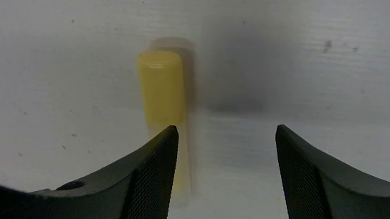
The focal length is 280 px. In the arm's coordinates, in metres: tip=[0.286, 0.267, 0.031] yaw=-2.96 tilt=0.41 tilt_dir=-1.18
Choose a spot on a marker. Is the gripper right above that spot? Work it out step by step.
Marker: pixel (162, 94)
Going straight down, the gripper lands at: (231, 106)
Gap right in the picture ≈ -0.036 m
Gap up in the picture ≈ 0.015 m
Picture right, in the arm's axes = (cos(yaw), sin(yaw)) = (cos(-2.96), sin(-2.96)) = (-0.984, -0.181)
Picture up, in the arm's axes = (-sin(yaw), cos(yaw)) = (0.181, -0.984)
Move = gap right × picture right + gap up × picture up = -0.036 × (-0.984, -0.181) + 0.015 × (0.181, -0.984) = (0.038, -0.008) m
Target = tip + move = (0.286, 0.267) + (0.038, -0.008) = (0.324, 0.259) m
Distance to move = √(0.038² + (-0.008)²) = 0.039 m
Lined up (within 0.02 m)? 0.039 ≥ 0.02, so no
